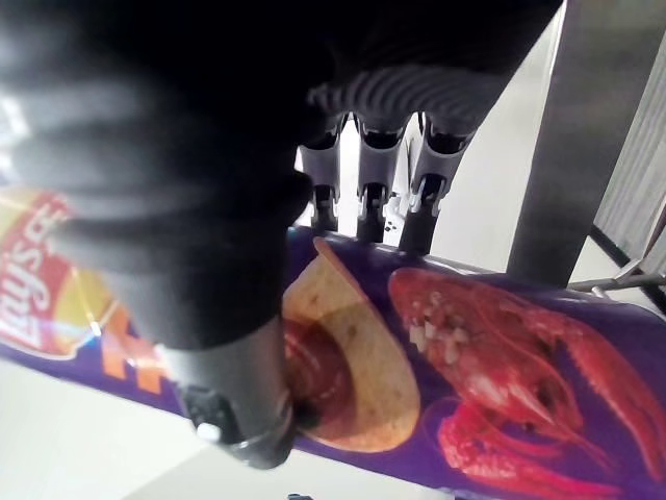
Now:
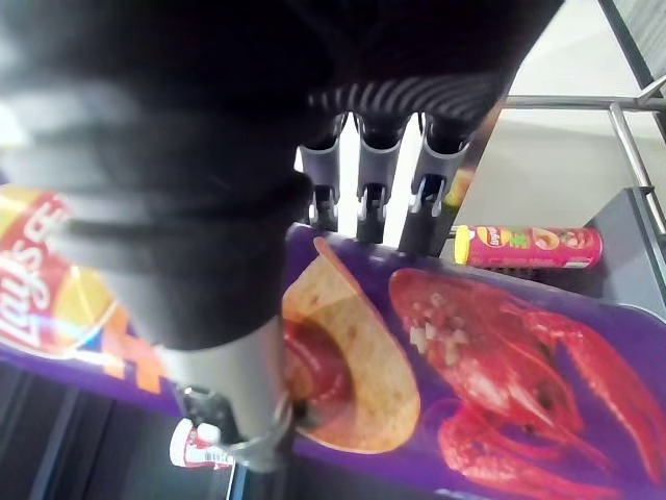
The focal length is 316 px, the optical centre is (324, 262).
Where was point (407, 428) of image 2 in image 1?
moved
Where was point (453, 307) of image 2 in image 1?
moved
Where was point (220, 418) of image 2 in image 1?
on the gripper
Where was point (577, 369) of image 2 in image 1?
moved
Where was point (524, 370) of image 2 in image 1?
moved
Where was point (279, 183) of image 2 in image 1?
on the gripper
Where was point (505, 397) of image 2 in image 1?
moved
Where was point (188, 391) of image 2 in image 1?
on the gripper
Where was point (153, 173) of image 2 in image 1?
on the gripper
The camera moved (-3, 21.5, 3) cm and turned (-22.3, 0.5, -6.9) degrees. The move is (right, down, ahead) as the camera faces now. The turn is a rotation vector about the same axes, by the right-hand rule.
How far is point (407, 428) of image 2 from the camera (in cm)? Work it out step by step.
Match in image 1: it moved, so can't triangulate
Depth: about 8.5 cm
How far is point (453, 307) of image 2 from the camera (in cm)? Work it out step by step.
Match in image 1: it moved, so can't triangulate
Depth: about 9.4 cm
